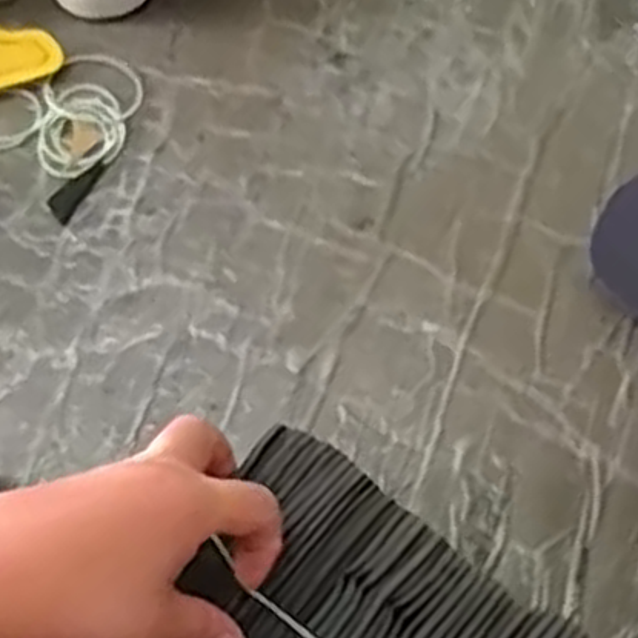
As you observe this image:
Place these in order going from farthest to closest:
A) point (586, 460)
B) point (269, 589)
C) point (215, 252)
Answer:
1. point (215, 252)
2. point (586, 460)
3. point (269, 589)

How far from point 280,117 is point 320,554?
0.944ft

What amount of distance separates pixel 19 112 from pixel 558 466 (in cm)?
37.1

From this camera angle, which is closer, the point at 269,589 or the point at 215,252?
the point at 269,589

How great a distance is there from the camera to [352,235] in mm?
614

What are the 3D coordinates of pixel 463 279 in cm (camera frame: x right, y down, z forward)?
(8.1, -2.2, 60.0)

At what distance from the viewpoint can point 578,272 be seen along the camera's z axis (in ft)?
1.965

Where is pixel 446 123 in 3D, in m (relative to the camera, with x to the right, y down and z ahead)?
(0.076, -0.115, 0.641)

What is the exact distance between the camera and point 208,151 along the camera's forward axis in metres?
0.642

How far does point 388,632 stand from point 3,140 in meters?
0.373

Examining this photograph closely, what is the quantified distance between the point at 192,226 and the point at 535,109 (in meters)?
0.214

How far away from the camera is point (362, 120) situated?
64.5 cm

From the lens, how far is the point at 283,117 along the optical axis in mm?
650

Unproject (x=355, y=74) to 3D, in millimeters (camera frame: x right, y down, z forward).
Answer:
(23, -146, 655)

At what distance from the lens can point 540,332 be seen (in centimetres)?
58.6

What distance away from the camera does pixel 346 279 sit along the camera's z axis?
23.77 inches

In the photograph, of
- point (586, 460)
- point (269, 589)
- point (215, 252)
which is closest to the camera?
point (269, 589)

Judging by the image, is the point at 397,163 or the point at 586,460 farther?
the point at 397,163

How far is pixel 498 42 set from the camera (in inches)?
26.05

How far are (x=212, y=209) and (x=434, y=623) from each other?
284mm

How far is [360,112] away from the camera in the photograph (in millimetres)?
646

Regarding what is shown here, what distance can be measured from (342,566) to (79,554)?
0.126m
